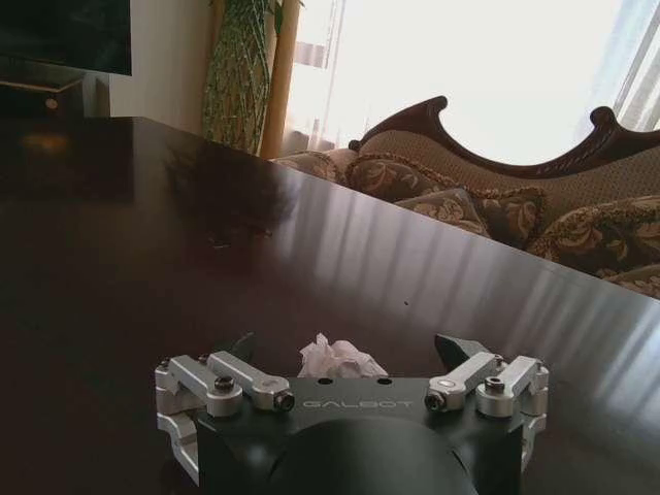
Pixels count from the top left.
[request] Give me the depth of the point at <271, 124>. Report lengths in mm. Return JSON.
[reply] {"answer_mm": 2594}
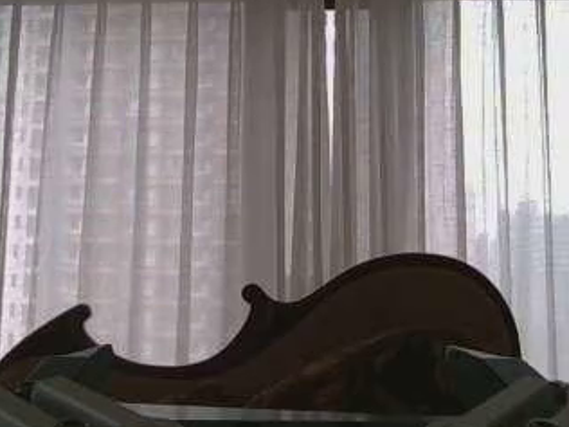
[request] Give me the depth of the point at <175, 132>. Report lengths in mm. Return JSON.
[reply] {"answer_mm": 2845}
